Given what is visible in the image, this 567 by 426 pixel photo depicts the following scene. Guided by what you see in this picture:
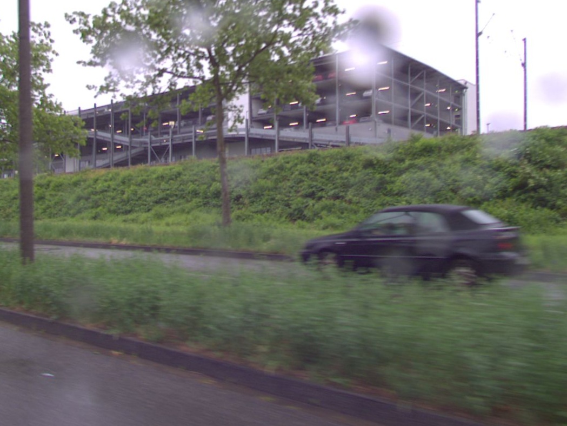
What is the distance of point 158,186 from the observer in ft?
149

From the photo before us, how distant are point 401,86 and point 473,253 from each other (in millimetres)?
74354

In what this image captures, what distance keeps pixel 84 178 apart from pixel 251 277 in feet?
148

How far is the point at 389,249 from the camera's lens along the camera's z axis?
9.67 meters

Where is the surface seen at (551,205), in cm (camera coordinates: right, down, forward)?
(1189, -35, 2572)

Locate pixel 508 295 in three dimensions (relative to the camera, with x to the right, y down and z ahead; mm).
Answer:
(3434, 1223, 8829)

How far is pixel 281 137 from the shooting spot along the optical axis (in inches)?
2789

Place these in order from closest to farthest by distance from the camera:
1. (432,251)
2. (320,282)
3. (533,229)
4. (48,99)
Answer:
(533,229) < (432,251) < (320,282) < (48,99)

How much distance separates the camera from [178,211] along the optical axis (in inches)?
1518

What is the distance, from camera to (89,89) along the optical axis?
18018 mm

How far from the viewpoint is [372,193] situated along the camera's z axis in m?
31.1

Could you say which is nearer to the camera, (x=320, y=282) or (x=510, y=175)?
(x=320, y=282)

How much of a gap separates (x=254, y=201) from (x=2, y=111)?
16.5 metres

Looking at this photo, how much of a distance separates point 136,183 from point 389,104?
40.2 m

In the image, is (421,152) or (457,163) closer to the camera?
(457,163)

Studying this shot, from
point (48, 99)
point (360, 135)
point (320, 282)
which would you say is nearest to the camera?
point (320, 282)

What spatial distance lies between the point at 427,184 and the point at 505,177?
12.6 feet

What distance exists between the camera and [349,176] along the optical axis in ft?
111

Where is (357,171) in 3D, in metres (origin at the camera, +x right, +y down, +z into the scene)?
(4.48, -2.50, 34.06)

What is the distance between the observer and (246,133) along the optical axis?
243 ft

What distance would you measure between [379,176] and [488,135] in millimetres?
6904

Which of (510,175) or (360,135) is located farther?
(360,135)

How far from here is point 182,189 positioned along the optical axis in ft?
139
